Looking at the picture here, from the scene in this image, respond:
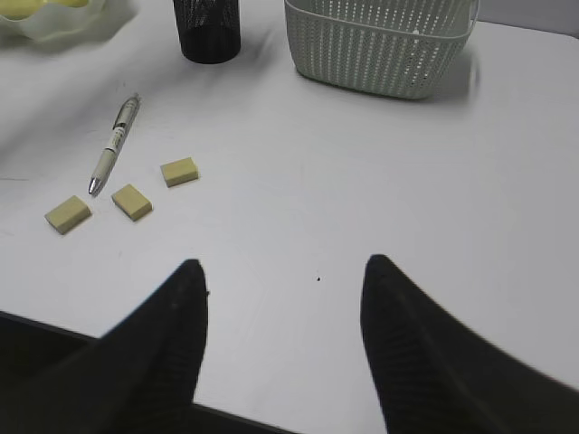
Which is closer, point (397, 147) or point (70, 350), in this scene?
point (70, 350)

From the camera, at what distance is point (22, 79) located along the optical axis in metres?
0.510

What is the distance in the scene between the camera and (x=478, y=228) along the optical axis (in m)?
0.399

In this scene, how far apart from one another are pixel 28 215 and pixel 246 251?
197mm

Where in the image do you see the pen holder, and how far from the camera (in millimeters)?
(207, 32), 513 millimeters

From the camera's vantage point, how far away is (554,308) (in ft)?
1.157

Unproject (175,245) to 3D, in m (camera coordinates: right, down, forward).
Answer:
(-0.099, 0.039, 0.380)

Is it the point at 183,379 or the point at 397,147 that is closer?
the point at 183,379

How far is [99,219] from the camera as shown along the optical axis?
15.54 inches

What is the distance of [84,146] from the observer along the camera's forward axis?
17.63 inches

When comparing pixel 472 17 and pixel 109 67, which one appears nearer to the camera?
pixel 472 17

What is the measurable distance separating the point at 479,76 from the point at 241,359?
1.415ft

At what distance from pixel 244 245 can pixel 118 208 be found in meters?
0.121

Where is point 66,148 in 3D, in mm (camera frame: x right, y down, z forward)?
(-224, -51, 445)

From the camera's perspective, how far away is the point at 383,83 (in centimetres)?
49.2

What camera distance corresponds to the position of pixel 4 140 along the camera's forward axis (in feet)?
1.478

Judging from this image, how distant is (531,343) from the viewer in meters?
0.335

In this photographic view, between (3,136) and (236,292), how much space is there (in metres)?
0.302
